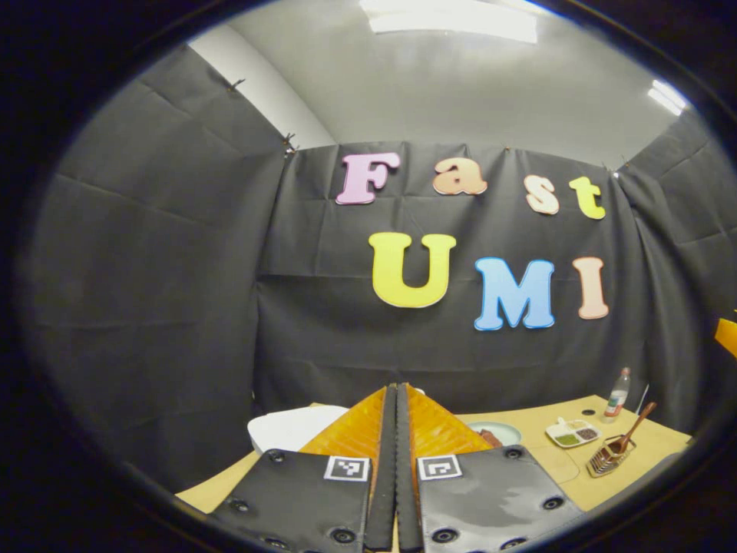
Measured from the camera, the closer of the spot at <301, 237> and the spot at <420, 255> is the spot at <420, 255>.
Measured from the camera, the farther of the spot at <507, 296> and the spot at <512, 442> is the spot at <507, 296>.
The direct distance between the spot at <512, 442> and the spot at <507, 296> works out to 61 cm.
In this image, the depth of the spot at <407, 136> is roughly 249 cm.
The distance between the camera and the spot at <557, 371> comes out to 68 cm.
The photo places the spot at <367, 342> at a depth of 93 cm.
